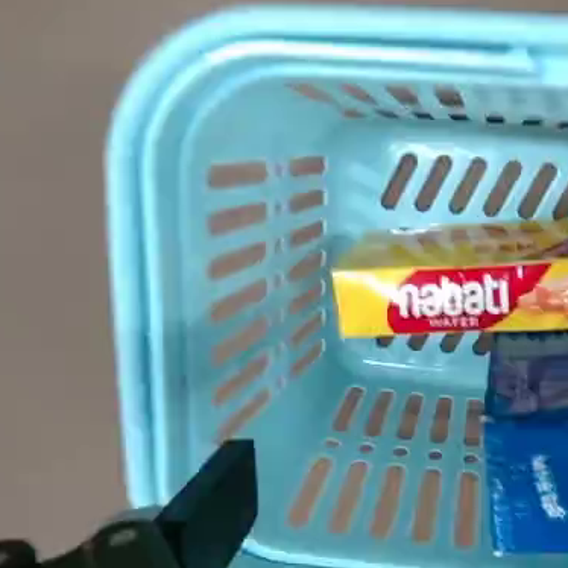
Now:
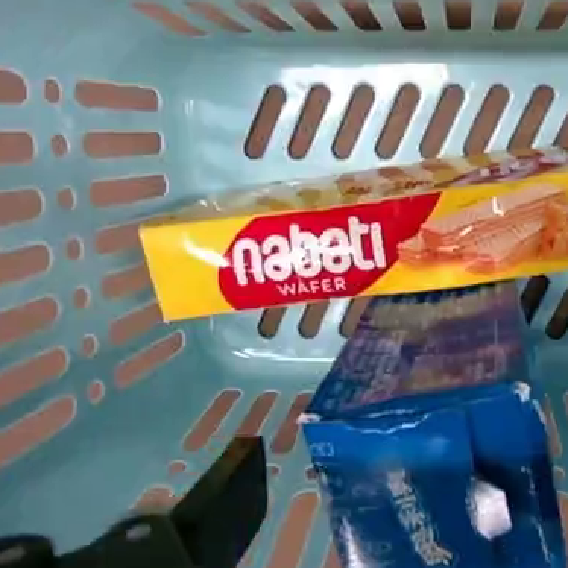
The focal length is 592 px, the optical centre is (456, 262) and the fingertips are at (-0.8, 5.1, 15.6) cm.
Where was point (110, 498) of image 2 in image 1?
[290, 463]
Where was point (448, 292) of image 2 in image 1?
[550, 333]
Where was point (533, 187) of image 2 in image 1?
out of view
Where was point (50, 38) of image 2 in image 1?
[281, 133]
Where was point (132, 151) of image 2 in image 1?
[309, 204]
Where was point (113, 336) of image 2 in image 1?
[292, 343]
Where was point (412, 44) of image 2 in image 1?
[521, 133]
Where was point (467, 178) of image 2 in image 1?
[563, 246]
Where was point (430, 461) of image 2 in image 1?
[561, 452]
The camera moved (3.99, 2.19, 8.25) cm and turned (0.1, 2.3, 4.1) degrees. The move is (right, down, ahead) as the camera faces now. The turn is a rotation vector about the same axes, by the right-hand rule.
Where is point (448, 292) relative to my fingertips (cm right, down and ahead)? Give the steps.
Same point in image 1: (550, 333)
Lens distortion: small
With the camera's turn undone = (550, 333) rotated by (-0.1, -2.3, -4.1) degrees = (531, 328)
Parallax in x = 531 − 448 = 83 px
Pixels from centre = 531 − 456 = 75 px
Depth = (focal length × move right − pixels from centre × move ahead) / parallax = (592 × 3.99 − 75 × 8.25) / 83 = (2362.08 − 618.75) / 83 = 1743.33 / 83 = 21.0 cm
Right of the camera = (x − centre x) × depth / focal length = (448 − 456) × 21.0 / 592 = -0.3 cm
Down from the camera = (y − centre y) × depth / focal length = (292 − 262) × 21.0 / 592 = 1.1 cm
Offset = (right, down, depth) − fingertips = (-0.3, 1.1, 21.0) − (-0.8, 5.1, 15.6) = (0.5, -4.0, 5.4) cm
Between the fingers? no
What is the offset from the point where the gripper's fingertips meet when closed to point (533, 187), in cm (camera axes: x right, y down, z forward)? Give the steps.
Same point in image 1: out of view, so can't triangulate
Depth by eye ≈ 20.1 cm
Right of the camera = (x − centre x) × depth / focal length = (533 − 456) × 20.1 / 592 = 2.6 cm
Down from the camera = (y − centre y) × depth / focal length = (187 − 262) × 20.1 / 592 = -2.5 cm
Offset = (right, down, depth) − fingertips = (2.6, -2.5, 20.1) − (-0.8, 5.1, 15.6) = (3.4, -7.6, 4.5) cm
Between the fingers? no
